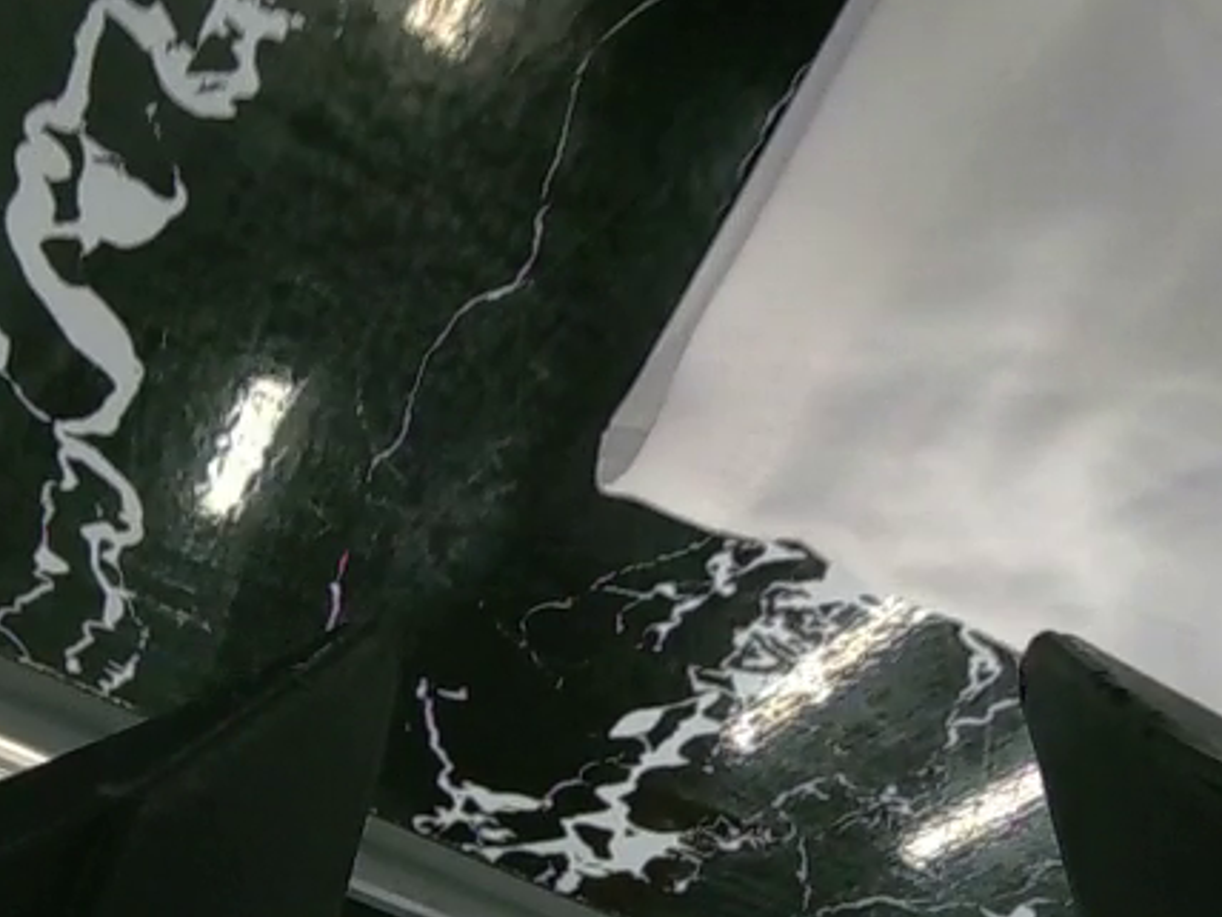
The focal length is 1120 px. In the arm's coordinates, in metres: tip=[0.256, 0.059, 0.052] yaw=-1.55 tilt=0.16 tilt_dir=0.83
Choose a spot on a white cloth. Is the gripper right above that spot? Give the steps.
White cloth: pixel (1166, 307)
Where the gripper would land: (743, 444)
Error right in the picture ≈ 0.058 m
Error up in the picture ≈ 0.032 m
Picture right, in the arm's axes = (cos(yaw), sin(yaw)) = (cos(-1.55), sin(-1.55)) = (0.021, -1.000)
Picture up, in the arm's axes = (-sin(yaw), cos(yaw)) = (1.000, 0.021)
Move = error right * picture right + error up * picture up = 0.058 * (0.021, -1.000) + 0.032 * (1.000, 0.021) = (0.033, -0.057) m
Goal = tip + move = (0.256, 0.059) + (0.033, -0.057) = (0.289, 0.002) m
Distance to move = sqrt(0.033^2 + (-0.057)^2) = 0.066 m
Lined up (within 0.02 m)? 0.066 >= 0.02, so no
